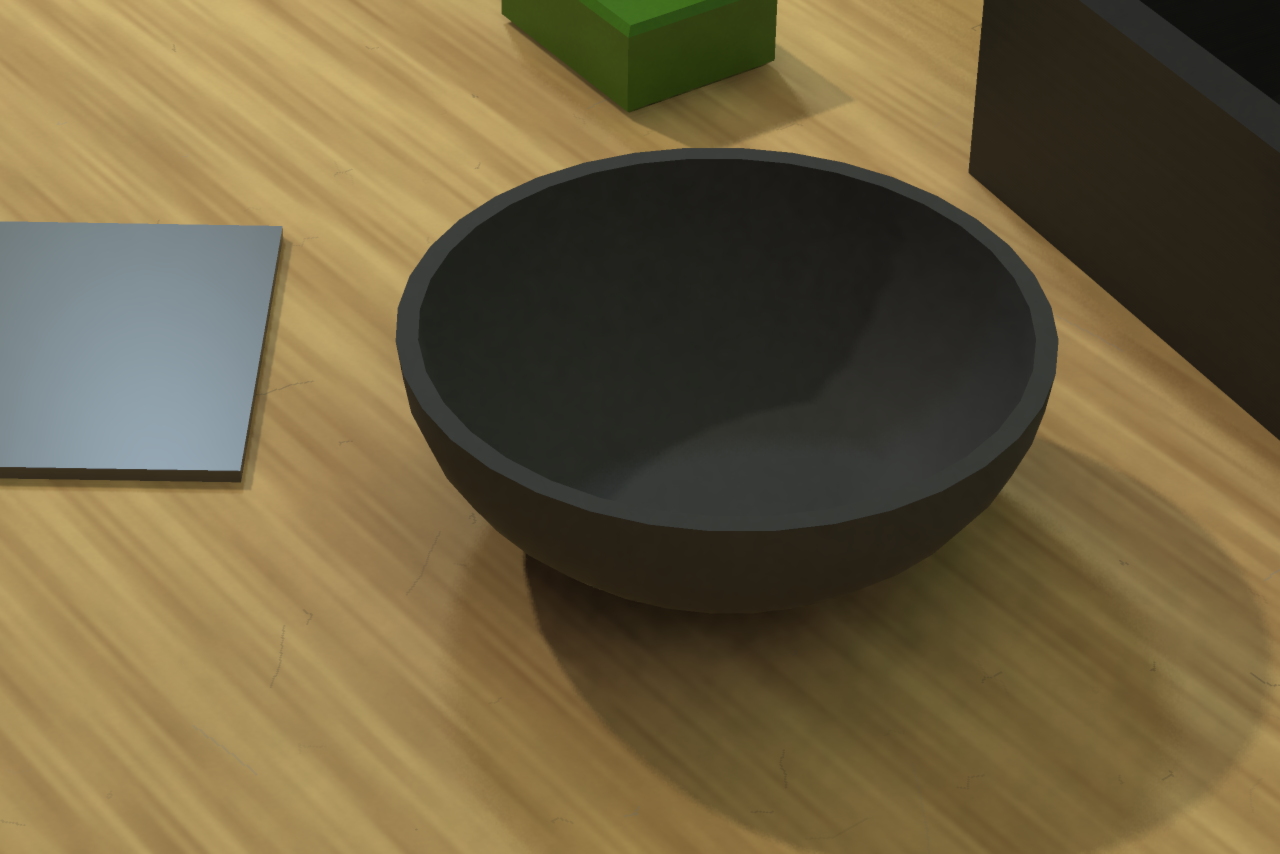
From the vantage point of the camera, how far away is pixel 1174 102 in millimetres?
468

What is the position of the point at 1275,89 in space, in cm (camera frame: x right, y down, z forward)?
(10.5, -5.6, 53.8)

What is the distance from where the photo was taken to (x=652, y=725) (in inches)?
16.47

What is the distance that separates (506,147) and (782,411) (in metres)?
0.087

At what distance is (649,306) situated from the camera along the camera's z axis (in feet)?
1.552

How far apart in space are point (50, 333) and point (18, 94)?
7.3 centimetres

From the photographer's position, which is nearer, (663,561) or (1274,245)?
(663,561)

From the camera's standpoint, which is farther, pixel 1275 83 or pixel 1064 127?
pixel 1275 83

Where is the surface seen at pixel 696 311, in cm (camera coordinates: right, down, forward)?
(0.8, -1.7, 47.4)

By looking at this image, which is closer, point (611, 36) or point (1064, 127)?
point (1064, 127)

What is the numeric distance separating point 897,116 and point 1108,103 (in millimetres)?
62

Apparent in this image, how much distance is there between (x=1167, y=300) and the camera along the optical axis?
484 mm

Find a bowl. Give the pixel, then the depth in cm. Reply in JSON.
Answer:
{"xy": [725, 373], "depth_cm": 47.2}

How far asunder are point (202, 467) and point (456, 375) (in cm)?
3.9

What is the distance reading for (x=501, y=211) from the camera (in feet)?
1.502

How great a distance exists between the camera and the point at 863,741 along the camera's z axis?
1.367 feet

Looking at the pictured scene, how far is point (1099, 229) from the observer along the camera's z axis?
49.5 centimetres

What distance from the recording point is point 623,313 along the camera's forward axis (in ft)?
1.548
